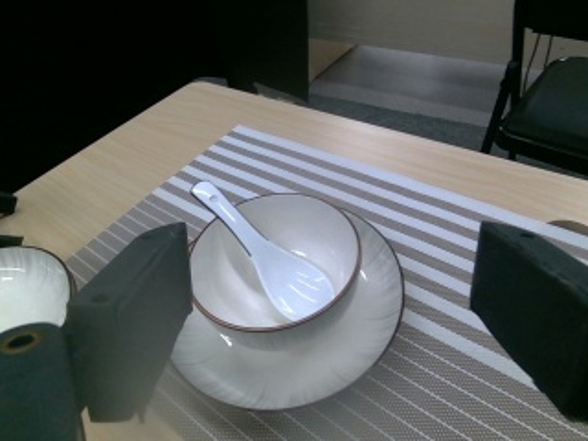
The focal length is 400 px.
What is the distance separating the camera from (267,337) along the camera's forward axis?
227mm

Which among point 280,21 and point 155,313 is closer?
point 155,313

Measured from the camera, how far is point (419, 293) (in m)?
0.31

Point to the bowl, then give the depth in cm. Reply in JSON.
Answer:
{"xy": [320, 241], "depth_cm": 29.5}

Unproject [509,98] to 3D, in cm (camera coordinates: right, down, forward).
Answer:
(50.7, -28.7, 92.7)

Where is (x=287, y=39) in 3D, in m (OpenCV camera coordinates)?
(-0.022, -0.635, 1.393)

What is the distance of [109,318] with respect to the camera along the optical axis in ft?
0.21

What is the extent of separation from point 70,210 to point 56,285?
139 mm

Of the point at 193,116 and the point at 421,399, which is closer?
the point at 421,399

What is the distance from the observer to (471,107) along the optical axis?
1628mm

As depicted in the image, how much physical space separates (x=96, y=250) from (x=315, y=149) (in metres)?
0.26

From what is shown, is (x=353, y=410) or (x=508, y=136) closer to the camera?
(x=353, y=410)

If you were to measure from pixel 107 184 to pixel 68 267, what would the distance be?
12.3cm

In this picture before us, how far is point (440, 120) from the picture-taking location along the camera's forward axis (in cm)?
159.1

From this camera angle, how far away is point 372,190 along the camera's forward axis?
401 millimetres

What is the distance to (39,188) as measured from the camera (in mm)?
485

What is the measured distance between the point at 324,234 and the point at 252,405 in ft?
0.40

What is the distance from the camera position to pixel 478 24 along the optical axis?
1339mm
